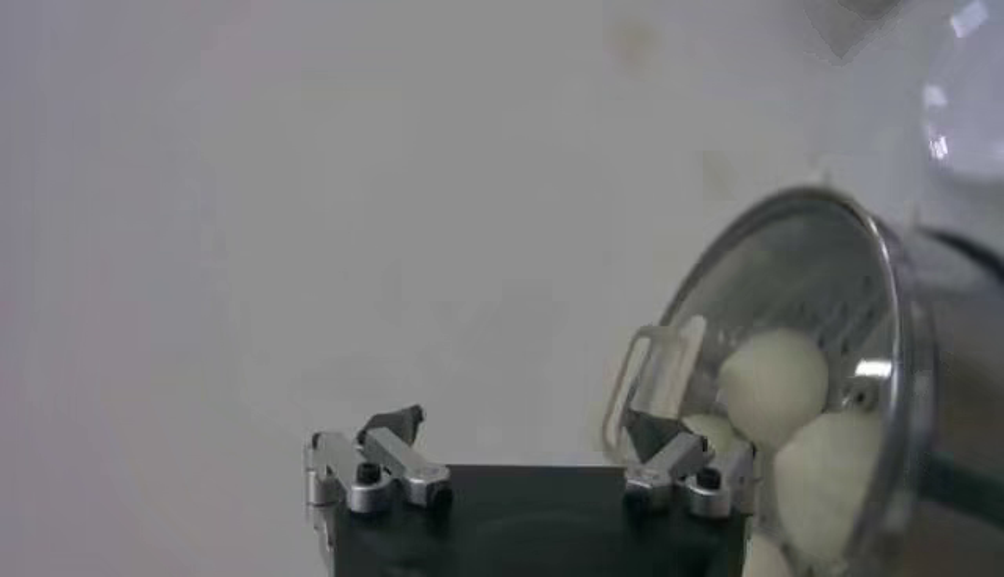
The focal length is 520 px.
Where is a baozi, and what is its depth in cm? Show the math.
Location: (774, 381)
Edge pixels: (731, 421), (816, 349)
Size in pixels = sqrt((816 - 731)**2 + (421 - 349)**2) = 111 px
Actual size ~ 8.0 cm
Depth = focal length * actual size / size in pixels = 520 * 8.0 / 111 = 37.5 cm
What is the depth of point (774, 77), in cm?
73.9
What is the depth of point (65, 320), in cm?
59.0
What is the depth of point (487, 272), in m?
0.637
